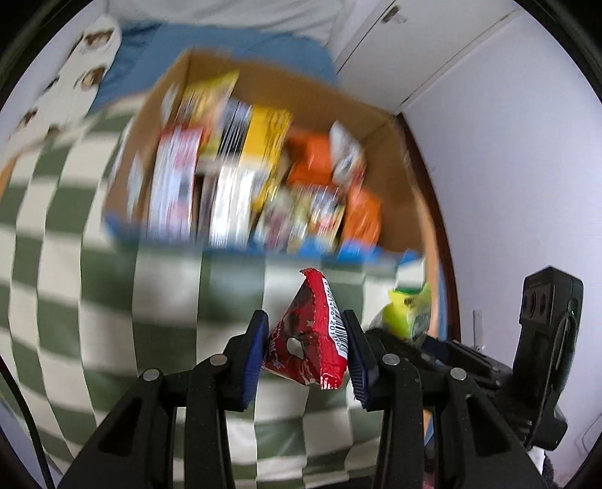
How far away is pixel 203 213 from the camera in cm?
22.0

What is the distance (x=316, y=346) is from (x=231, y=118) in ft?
0.96

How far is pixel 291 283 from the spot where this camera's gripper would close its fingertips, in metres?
0.16

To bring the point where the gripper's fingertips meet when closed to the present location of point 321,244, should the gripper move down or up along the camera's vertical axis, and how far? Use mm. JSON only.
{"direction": "up", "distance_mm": 46}

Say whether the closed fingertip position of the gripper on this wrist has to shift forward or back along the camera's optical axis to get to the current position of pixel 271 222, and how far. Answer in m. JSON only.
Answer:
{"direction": "forward", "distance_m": 0.134}

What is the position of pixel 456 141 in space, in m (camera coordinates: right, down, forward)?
(1.256, -0.917, 1.418)

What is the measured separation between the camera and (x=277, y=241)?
0.27 meters

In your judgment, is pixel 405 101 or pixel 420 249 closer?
pixel 420 249

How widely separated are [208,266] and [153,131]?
0.578 feet

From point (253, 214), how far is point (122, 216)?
0.508 ft

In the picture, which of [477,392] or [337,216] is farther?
[337,216]

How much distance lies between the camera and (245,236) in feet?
0.78

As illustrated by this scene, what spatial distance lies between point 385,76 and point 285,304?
205.3 cm

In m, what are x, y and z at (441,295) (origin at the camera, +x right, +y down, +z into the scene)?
(0.307, 0.091, 0.440)

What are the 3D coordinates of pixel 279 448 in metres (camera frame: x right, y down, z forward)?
(-0.034, 0.289, 0.253)

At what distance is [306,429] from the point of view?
0.28 m

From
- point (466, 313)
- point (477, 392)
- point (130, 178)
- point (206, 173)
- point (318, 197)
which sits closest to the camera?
point (477, 392)

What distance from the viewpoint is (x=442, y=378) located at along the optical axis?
0.07 metres

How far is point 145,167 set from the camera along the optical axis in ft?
0.67

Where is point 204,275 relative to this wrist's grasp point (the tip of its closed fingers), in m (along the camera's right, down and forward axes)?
(-0.111, -0.011, 0.116)

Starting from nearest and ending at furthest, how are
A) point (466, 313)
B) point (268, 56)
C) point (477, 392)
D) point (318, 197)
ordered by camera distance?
point (477, 392), point (318, 197), point (268, 56), point (466, 313)

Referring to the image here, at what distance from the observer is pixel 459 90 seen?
3.988 ft

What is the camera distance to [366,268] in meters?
0.35

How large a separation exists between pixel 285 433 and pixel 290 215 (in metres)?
0.31

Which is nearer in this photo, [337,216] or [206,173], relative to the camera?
[206,173]

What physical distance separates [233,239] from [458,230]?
74.84 inches

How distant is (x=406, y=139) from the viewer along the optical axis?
6.174 feet
